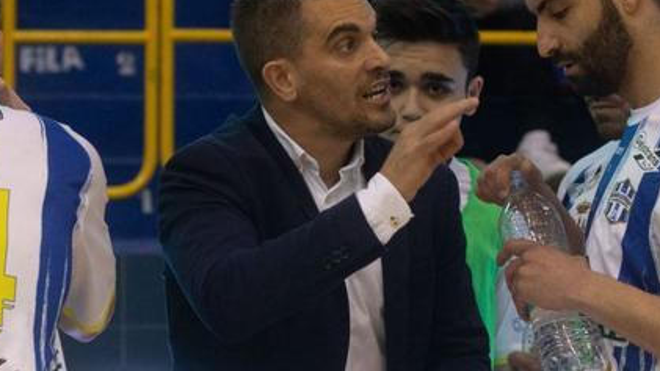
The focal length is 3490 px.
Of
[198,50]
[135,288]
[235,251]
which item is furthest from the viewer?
[198,50]

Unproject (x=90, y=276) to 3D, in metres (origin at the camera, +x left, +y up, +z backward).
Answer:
(0.48, -0.18, -7.01)

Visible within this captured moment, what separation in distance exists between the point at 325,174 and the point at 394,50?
2295mm

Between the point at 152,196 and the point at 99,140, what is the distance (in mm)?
1565

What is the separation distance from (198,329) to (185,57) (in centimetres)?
1377

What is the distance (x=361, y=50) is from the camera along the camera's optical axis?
831 cm

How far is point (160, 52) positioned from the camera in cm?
1630

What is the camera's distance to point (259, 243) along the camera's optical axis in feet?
26.0

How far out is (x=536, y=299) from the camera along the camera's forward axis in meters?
7.47

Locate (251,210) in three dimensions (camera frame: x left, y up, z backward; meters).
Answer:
(0.18, -0.06, -8.00)

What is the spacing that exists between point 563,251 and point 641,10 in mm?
609

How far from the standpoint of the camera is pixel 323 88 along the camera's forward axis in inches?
324

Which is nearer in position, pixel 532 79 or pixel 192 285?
pixel 192 285

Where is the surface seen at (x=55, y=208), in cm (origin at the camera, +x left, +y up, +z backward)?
(53, -5, -678)

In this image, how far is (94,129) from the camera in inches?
859

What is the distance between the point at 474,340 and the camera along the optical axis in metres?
8.41

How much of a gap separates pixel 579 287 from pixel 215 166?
1.07m

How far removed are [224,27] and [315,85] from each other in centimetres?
1428

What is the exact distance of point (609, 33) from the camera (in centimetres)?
794

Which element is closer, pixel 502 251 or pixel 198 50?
pixel 502 251

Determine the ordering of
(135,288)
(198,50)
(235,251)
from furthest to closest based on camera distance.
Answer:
(198,50) → (135,288) → (235,251)

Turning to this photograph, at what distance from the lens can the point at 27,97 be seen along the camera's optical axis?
1899 centimetres
